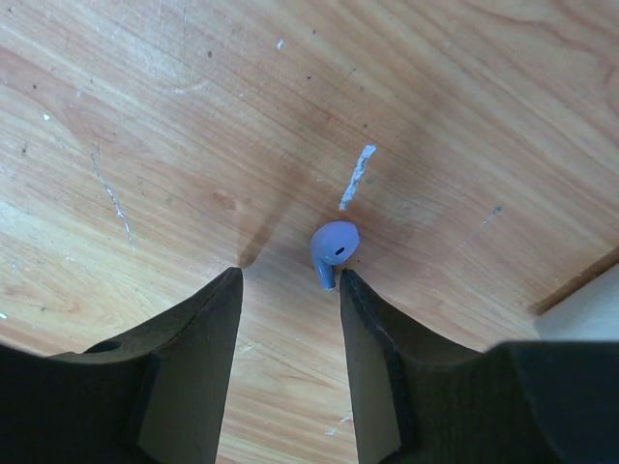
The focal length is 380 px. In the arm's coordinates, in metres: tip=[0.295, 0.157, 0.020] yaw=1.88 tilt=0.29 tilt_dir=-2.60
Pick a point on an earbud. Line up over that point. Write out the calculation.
Earbud: pixel (334, 244)
Where the gripper would land: (291, 270)
Error right in the picture: about 0.017 m
Error up in the picture: about 0.017 m
Picture right, in the arm's axes = (cos(yaw), sin(yaw)) = (cos(1.88), sin(1.88)) = (-0.304, 0.953)
Picture up, in the arm's axes = (-sin(yaw), cos(yaw)) = (-0.953, -0.304)
Move = error right * picture right + error up * picture up = 0.017 * (-0.304, 0.953) + 0.017 * (-0.953, -0.304) = (-0.021, 0.011) m
Goal = tip + move = (0.295, 0.157) + (-0.021, 0.011) = (0.274, 0.168) m
Length of the move = sqrt((-0.021)^2 + 0.011^2) = 0.024 m
Already lined up (within 0.02 m)? 0.024 >= 0.02, so no
